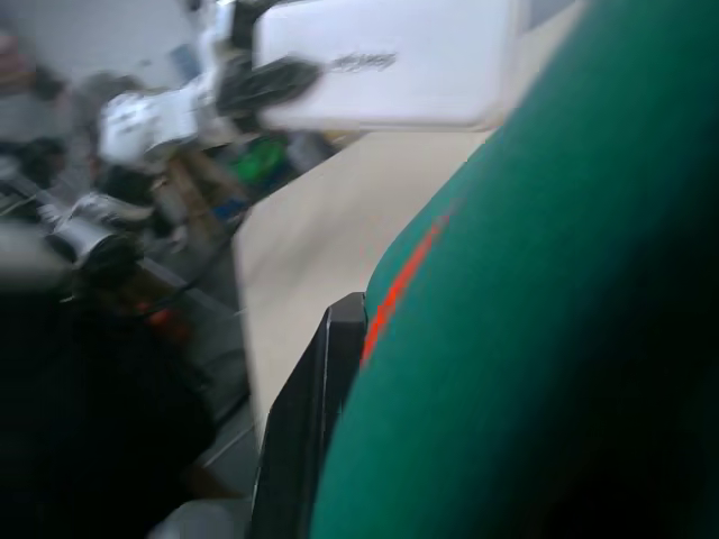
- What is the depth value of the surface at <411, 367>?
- 2.3 inches
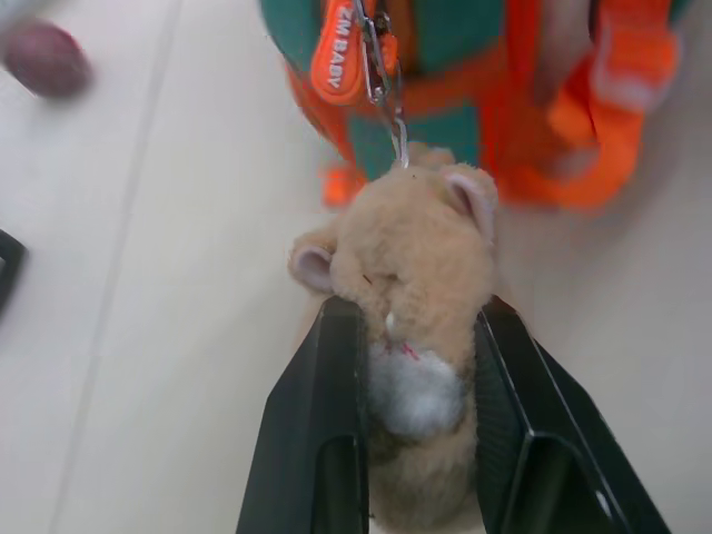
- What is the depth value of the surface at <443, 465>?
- 2.9 inches
